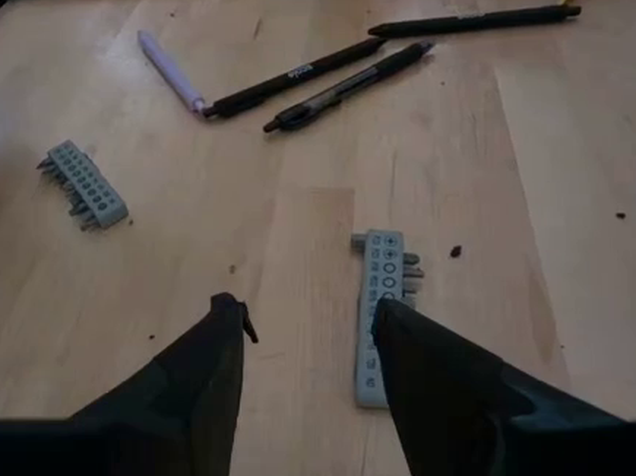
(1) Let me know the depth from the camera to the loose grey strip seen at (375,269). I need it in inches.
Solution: 8.8 inches.
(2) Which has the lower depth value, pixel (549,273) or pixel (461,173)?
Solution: Pixel (549,273).
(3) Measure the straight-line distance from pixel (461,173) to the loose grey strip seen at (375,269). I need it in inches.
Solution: 3.4 inches.
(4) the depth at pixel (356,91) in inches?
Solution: 12.6 inches.
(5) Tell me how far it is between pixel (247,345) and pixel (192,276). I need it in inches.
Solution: 2.0 inches.
